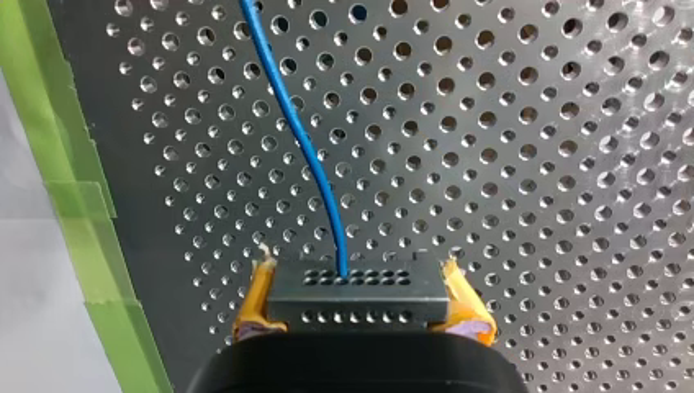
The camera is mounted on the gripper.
Question: Which is nearer to us in this shot, pixel (x=617, y=167) or the black connector at pixel (x=356, y=303)?
Answer: black connector at pixel (x=356, y=303)

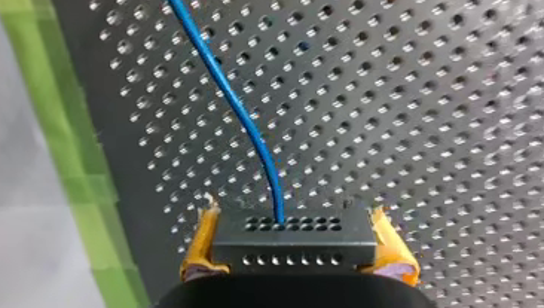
Question: Which is nearer to us in this shot, the perforated tabletop at pixel (x=451, y=121) or the black connector at pixel (x=293, y=244)?
Answer: black connector

